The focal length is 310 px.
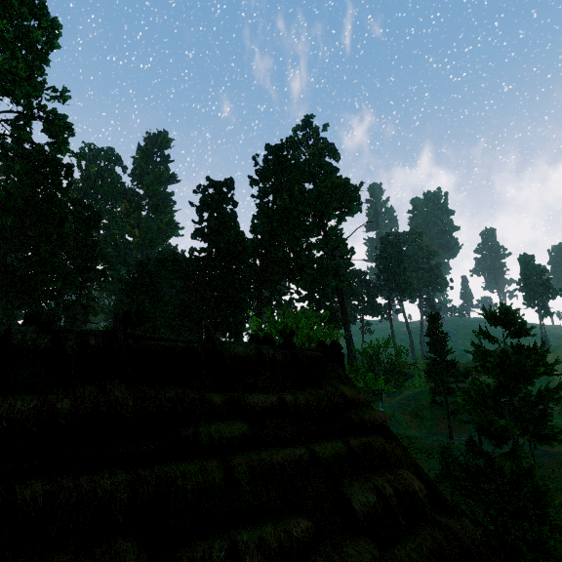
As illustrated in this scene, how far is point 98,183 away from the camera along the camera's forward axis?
69.7m

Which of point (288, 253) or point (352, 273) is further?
point (352, 273)

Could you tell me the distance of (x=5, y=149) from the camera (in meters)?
36.7

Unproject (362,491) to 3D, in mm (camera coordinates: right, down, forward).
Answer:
(1163, 3005, 4390)

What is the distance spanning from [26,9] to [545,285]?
332 feet

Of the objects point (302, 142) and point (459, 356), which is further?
point (459, 356)

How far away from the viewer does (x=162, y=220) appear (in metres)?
73.6

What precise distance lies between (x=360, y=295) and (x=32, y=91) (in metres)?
66.6

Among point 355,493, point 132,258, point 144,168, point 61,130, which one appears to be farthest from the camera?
point 144,168

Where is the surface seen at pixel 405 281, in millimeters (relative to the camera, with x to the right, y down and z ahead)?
(29049, 160, 73800)

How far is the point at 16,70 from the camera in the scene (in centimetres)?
2885

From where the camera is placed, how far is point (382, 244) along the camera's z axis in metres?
77.1

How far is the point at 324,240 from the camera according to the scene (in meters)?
49.2

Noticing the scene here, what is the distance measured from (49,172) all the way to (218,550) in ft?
136

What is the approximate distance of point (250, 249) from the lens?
44806 millimetres

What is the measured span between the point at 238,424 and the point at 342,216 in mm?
52554

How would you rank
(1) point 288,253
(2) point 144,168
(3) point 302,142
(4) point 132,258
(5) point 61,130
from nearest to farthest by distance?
(5) point 61,130, (1) point 288,253, (3) point 302,142, (4) point 132,258, (2) point 144,168

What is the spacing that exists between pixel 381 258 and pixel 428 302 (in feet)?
59.5

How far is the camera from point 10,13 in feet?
103

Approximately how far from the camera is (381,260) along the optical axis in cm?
7420

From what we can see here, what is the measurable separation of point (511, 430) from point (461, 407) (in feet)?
113

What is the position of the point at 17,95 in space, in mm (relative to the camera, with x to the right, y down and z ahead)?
(-24565, -17279, 29052)

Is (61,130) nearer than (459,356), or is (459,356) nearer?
(61,130)
